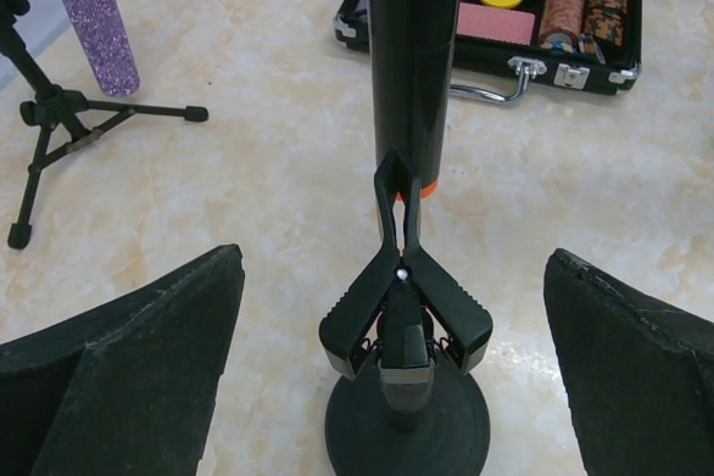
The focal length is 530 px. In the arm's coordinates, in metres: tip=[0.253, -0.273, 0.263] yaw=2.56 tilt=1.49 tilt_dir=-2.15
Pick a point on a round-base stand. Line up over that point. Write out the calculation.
Round-base stand: pixel (380, 455)
Spot straight below the gripper: (391, 288)
Error right in the image ≈ -0.021 m
Error up in the image ≈ -0.012 m
Image right, in the arm's axes = (cos(yaw), sin(yaw)) = (cos(2.56), sin(2.56)) = (-0.836, 0.549)
Image up, in the arm's axes = (-sin(yaw), cos(yaw)) = (-0.549, -0.836)
Move = error right × image right + error up × image up = -0.021 × (-0.836, 0.549) + (-0.012) × (-0.549, -0.836) = (0.024, -0.001) m
New position = tip + move = (0.253, -0.273) + (0.024, -0.001) = (0.277, -0.274) m
Length of the move = √(0.024² + (-0.001)²) = 0.024 m
Lined up to begin with (within 0.02 m)? 0.024 ≥ 0.02, so no
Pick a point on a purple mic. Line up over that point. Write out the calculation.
Purple mic: pixel (89, 3)
Spot straight below the gripper: (391, 288)
Error right in the image ≈ -0.246 m
Error up in the image ≈ 0.296 m
Image right, in the arm's axes = (cos(yaw), sin(yaw)) = (cos(2.56), sin(2.56)) = (-0.836, 0.549)
Image up, in the arm's axes = (-sin(yaw), cos(yaw)) = (-0.549, -0.836)
Move = error right × image right + error up × image up = -0.246 × (-0.836, 0.549) + 0.296 × (-0.549, -0.836) = (0.043, -0.383) m
New position = tip + move = (0.253, -0.273) + (0.043, -0.383) = (0.296, -0.656) m
Length of the move = √(0.043² + (-0.383)²) = 0.385 m
Lined up to begin with (within 0.02 m)? 0.385 ≥ 0.02, so no
